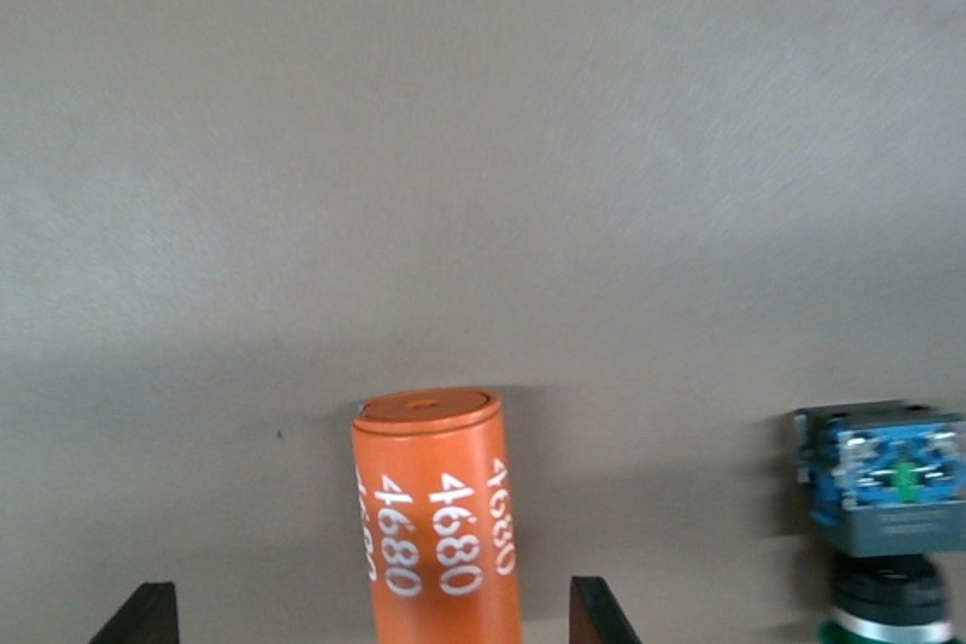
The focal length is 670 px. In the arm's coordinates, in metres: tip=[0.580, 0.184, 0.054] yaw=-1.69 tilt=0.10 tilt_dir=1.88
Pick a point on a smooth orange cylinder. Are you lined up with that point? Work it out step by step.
Smooth orange cylinder: pixel (440, 536)
Spot straight below the gripper: (391, 550)
Gap right in the image: about 0.015 m
Gap up in the image: about 0.005 m
Image right, in the arm's axes = (cos(yaw), sin(yaw)) = (cos(-1.69), sin(-1.69)) = (-0.119, -0.993)
Image up, in the arm's axes = (-sin(yaw), cos(yaw)) = (0.993, -0.119)
Move = gap right * image right + gap up * image up = 0.015 * (-0.119, -0.993) + 0.005 * (0.993, -0.119) = (0.003, -0.015) m
Target = tip + move = (0.580, 0.184) + (0.003, -0.015) = (0.583, 0.169) m
Length of the move = sqrt(0.003^2 + (-0.015)^2) = 0.015 m
Lined up (within 0.02 m)? 0.015 < 0.02, so yes
